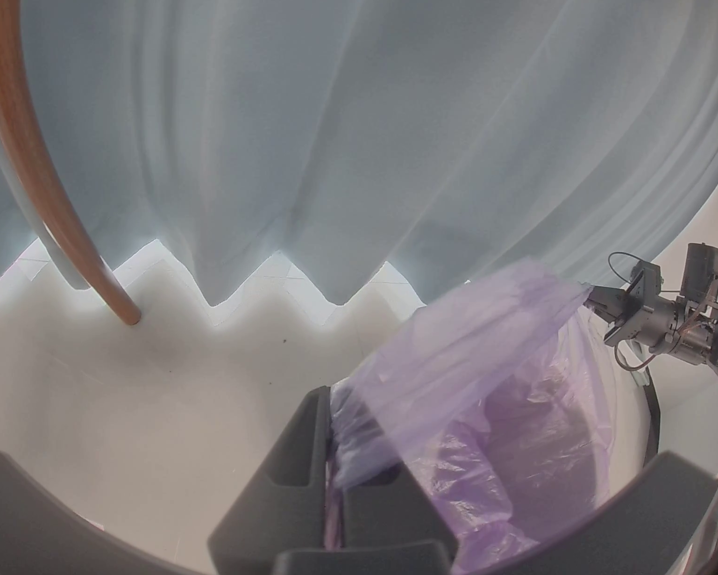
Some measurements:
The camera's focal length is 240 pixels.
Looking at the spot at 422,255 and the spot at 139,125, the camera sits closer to the spot at 139,125.
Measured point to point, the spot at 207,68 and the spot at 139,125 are 160mm apart.
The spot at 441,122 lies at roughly 171mm from the camera.
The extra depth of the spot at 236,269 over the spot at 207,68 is 200mm.
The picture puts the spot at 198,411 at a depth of 250mm.
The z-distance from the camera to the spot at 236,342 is 323mm.
